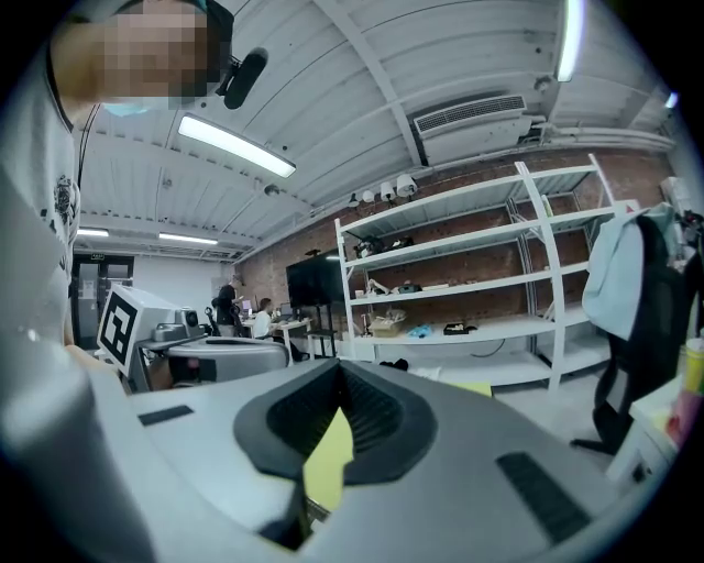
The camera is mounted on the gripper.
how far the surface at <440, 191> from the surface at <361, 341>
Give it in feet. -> My estimate is 6.7 feet.
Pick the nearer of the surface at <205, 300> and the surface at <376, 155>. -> The surface at <376, 155> is nearer.
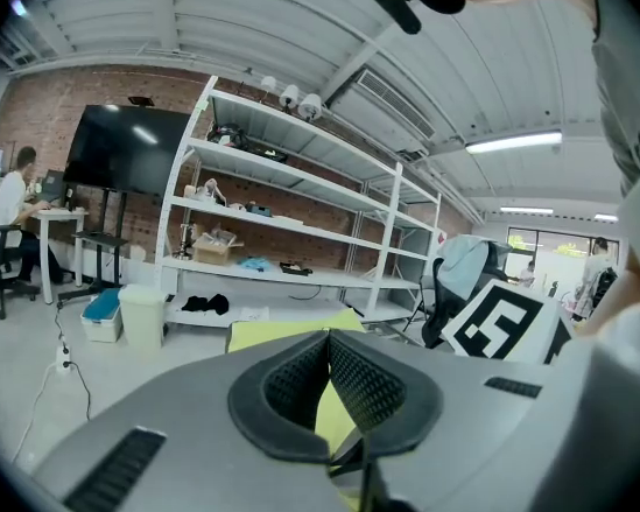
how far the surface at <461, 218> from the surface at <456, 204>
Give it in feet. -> My estimate is 2.6 feet.
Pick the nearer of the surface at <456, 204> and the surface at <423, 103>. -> The surface at <423, 103> is nearer.
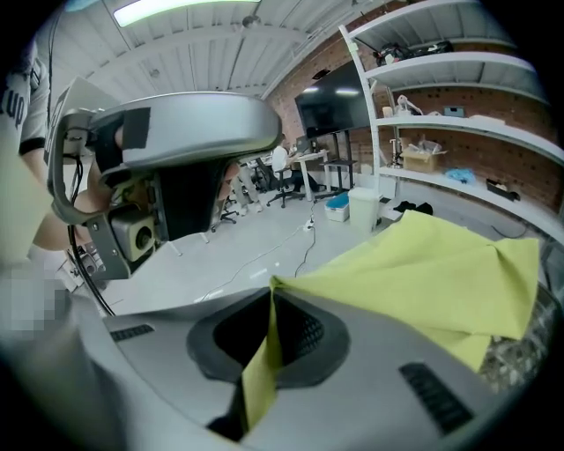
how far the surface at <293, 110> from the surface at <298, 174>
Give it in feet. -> My estimate is 4.9 feet.
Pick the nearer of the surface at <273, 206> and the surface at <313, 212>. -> The surface at <313, 212> is nearer.
